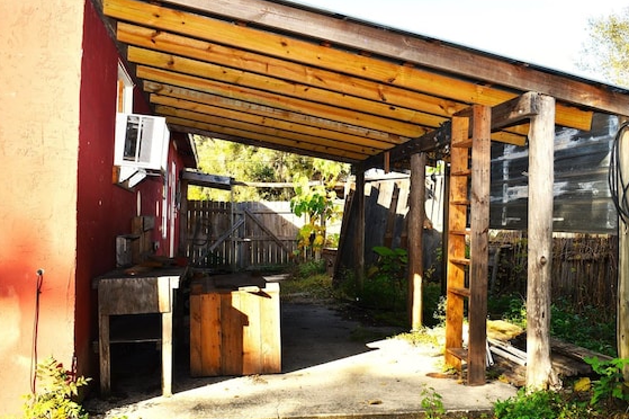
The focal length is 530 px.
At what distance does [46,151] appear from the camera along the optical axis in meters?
3.88

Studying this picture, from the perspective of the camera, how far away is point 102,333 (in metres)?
4.28

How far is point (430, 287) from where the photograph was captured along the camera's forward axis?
33.2 ft

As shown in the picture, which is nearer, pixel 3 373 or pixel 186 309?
pixel 3 373

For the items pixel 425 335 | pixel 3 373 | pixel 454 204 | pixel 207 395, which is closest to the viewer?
pixel 3 373

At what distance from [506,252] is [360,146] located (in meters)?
3.42

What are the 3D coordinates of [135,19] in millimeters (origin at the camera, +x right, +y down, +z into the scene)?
(-1522, -1614, 4552)

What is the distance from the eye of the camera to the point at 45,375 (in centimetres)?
373

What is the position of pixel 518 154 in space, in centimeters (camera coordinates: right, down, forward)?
(287, -77, 736)

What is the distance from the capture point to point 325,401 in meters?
4.31

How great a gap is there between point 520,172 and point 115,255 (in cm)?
531

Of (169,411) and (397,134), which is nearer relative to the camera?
(169,411)

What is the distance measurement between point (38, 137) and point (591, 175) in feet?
16.1

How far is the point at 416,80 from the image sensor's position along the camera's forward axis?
5097 millimetres

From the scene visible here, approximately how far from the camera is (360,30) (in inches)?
172

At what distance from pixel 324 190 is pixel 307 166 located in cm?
748

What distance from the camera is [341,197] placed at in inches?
589

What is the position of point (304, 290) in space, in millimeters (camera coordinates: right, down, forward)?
(-225, 1804, 11801)

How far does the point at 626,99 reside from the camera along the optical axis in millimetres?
4693

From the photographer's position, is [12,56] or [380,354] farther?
[380,354]

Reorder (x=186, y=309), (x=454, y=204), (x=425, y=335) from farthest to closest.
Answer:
(x=186, y=309) → (x=425, y=335) → (x=454, y=204)

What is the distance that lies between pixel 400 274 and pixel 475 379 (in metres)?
5.66

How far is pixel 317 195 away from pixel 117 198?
8533 mm
